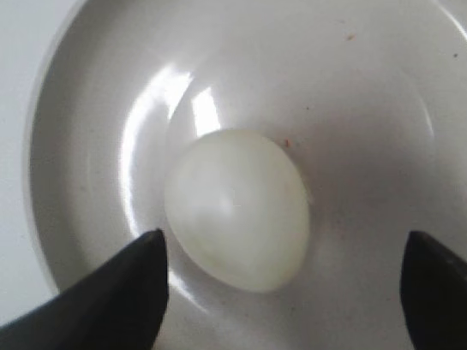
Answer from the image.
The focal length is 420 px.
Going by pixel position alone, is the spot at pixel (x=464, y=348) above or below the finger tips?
In the shot, the spot at pixel (x=464, y=348) is below the finger tips.
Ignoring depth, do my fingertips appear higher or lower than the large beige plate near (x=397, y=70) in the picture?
In the picture, the fingertips appear lower than the large beige plate near (x=397, y=70).
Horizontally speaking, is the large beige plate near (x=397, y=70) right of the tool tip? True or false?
true
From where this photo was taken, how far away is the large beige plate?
About 18.1 cm from the camera.
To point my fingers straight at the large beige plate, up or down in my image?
It's up.
